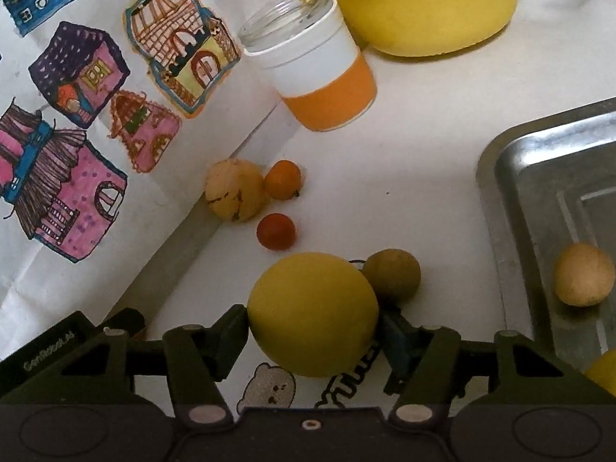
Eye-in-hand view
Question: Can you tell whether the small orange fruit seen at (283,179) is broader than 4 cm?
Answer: No

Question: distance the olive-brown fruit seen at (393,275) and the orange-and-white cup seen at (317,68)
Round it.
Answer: Around 17 cm

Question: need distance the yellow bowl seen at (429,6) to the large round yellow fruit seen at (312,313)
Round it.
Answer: Around 24 cm

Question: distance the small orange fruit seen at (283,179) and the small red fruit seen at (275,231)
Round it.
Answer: Around 5 cm

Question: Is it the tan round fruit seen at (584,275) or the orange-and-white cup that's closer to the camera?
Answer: The tan round fruit

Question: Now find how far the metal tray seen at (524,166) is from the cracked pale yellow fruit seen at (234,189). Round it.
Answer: Around 19 cm

